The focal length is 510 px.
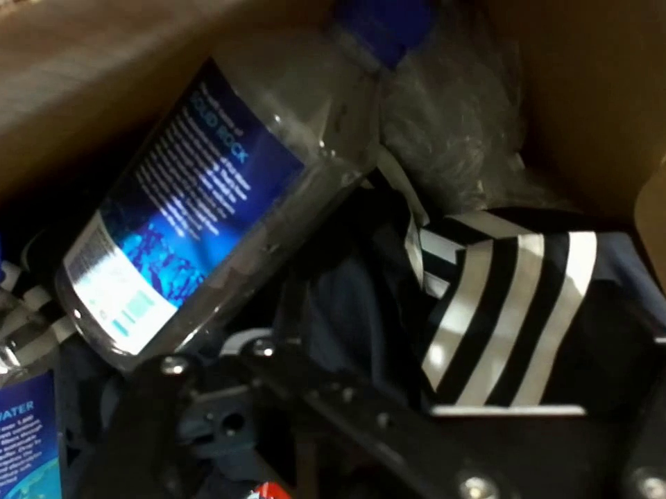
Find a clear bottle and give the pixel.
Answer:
(207, 202)

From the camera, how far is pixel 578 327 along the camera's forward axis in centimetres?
16.2

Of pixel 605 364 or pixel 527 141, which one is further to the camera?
pixel 527 141

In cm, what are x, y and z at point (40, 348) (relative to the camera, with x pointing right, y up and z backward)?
(-12.5, -4.3, -22.5)

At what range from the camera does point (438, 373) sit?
0.205 meters

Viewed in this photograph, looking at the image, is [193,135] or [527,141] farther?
[527,141]

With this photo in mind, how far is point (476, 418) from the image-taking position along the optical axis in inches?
3.75

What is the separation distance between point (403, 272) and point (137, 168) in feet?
0.401

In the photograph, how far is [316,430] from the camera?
0.298ft

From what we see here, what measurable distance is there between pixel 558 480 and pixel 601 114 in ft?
0.543

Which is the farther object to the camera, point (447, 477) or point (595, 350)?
point (595, 350)

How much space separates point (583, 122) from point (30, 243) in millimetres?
258

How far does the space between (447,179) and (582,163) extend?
0.203 ft

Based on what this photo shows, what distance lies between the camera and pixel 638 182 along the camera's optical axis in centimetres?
19.6

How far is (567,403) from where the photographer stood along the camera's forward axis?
19.8cm

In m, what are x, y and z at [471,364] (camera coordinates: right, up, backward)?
(0.054, -0.045, -0.197)

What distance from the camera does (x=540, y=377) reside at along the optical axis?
7.71 inches

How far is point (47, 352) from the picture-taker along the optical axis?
0.744 feet
